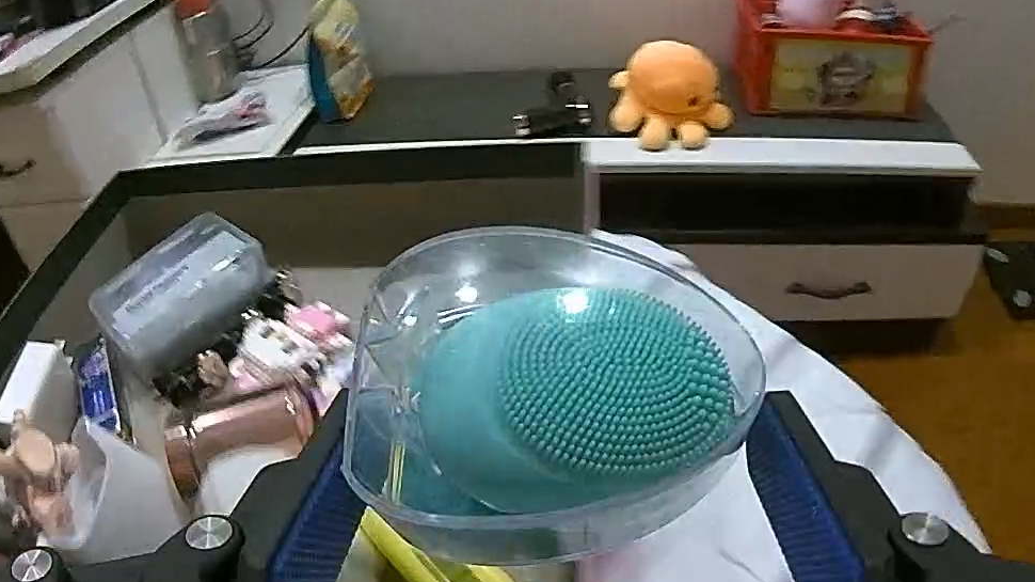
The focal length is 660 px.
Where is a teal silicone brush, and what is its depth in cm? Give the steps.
Location: (559, 396)
Endpoints: (422, 431), (721, 355)
Size in the image = sqrt((721 - 422)^2 + (431 - 355)^2) = 309 px
Actual size: about 4.8 cm
Depth = focal length * actual size / size in the image = 660 * 4.8 / 309 = 10.3 cm
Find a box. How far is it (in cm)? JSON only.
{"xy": [849, 68], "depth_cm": 102.1}
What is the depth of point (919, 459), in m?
0.221
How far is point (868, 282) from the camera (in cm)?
106.3
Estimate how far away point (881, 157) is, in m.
0.967
